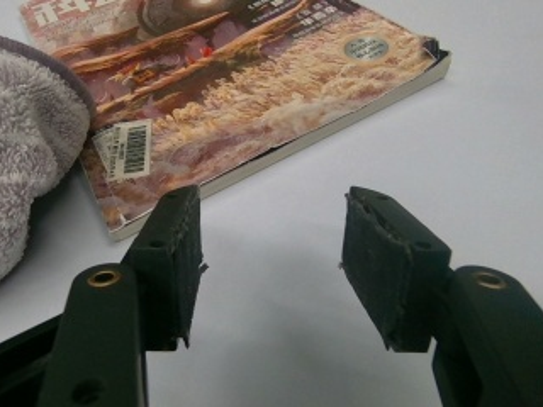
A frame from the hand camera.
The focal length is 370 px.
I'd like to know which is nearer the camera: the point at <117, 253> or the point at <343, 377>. The point at <343, 377>
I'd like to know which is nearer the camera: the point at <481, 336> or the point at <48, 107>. The point at <481, 336>
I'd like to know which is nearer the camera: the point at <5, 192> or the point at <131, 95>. The point at <5, 192>
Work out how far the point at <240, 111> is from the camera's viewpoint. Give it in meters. 0.181 m
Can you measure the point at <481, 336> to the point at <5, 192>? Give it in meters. 0.136 m
